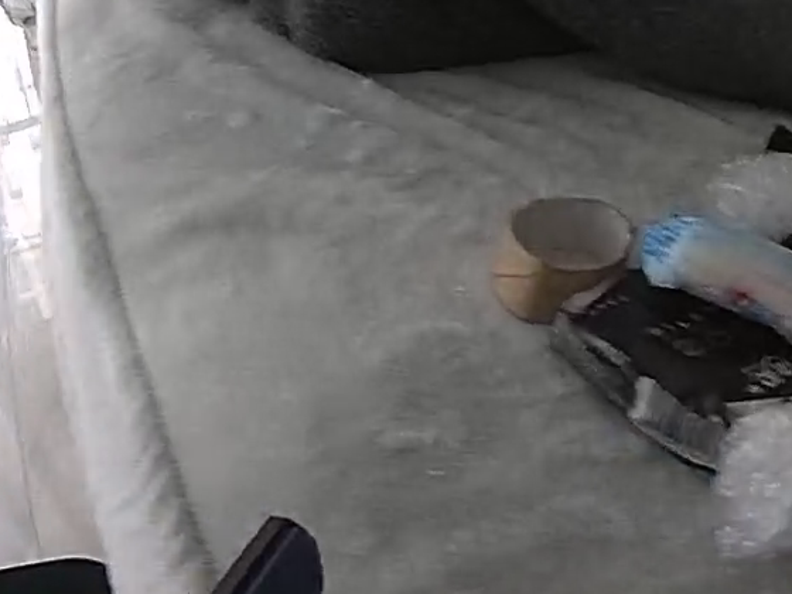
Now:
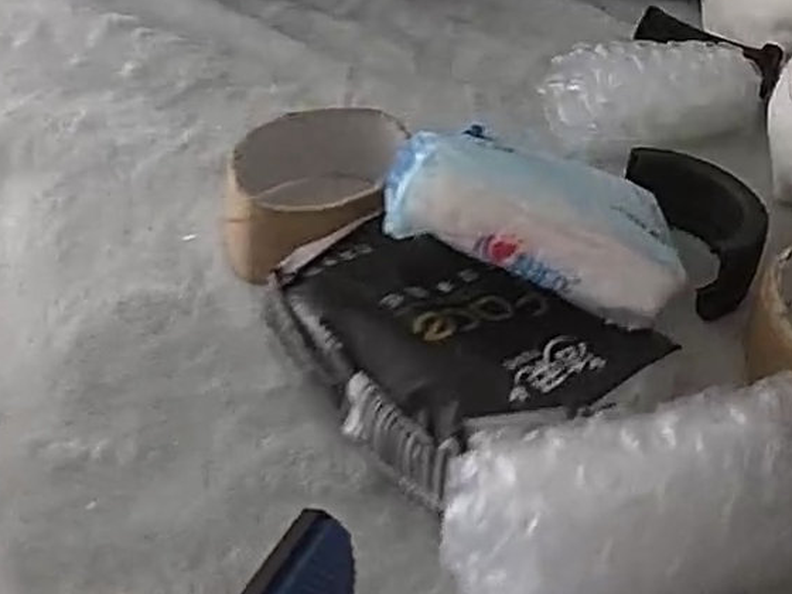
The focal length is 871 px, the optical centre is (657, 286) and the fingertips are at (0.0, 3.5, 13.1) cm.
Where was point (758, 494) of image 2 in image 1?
out of view
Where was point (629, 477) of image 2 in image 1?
out of view
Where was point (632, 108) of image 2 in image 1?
[785, 204]
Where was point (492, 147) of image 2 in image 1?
[720, 229]
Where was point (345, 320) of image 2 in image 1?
[629, 343]
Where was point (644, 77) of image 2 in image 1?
[788, 181]
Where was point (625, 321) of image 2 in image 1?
out of view
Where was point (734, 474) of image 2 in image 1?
out of view
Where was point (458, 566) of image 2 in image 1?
[731, 493]
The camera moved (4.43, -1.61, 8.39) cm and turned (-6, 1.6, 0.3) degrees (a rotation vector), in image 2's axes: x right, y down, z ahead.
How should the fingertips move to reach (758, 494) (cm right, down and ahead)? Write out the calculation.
Match in image 1: out of view, so can't triangulate
Depth by eye ≈ 13.0 cm
Right of the camera = (x − centre x) × depth ÷ focal length = (758 − 657) × 13.0 ÷ 871 = 1.5 cm
Down from the camera = (y − centre y) × depth ÷ focal length = (494 − 286) × 13.0 ÷ 871 = 3.1 cm
From the fingertips = (right, down, depth) − fingertips = (1.5, 3.1, 13.0) − (0.0, 3.5, 13.1) = (1.5, -0.4, -0.1) cm
Is that point where the fingertips would close? yes
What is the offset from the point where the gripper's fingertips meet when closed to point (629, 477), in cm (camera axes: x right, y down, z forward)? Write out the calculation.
Match in image 1: out of view, so can't triangulate
Depth by eye ≈ 12.2 cm
Right of the camera = (x − centre x) × depth ÷ focal length = (629 − 657) × 12.2 ÷ 871 = -0.4 cm
Down from the camera = (y − centre y) × depth ÷ focal length = (477 − 286) × 12.2 ÷ 871 = 2.7 cm
From the fingertips = (right, down, depth) − fingertips = (-0.4, 2.7, 12.2) − (0.0, 3.5, 13.1) = (-0.4, -0.8, -0.9) cm
Is that point where the fingertips would close? yes
